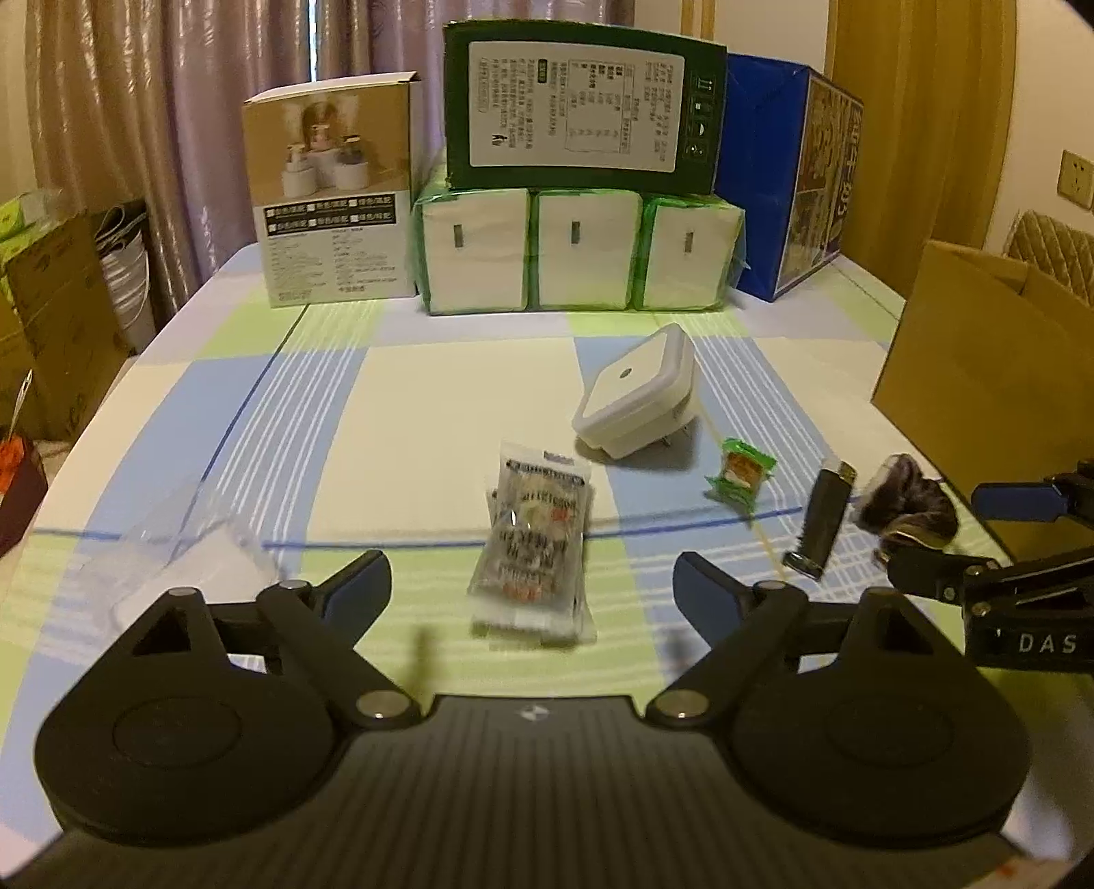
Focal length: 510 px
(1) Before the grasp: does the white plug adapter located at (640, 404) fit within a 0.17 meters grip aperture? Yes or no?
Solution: Yes.
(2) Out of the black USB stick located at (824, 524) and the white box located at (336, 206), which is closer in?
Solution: black USB stick
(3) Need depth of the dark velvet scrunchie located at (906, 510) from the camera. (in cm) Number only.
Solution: 20.3
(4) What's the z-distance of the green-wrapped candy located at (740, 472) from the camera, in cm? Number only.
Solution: 24.0
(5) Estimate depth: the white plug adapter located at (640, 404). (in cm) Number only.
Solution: 22.9
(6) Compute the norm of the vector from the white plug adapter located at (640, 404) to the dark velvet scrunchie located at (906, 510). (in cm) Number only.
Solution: 14.9
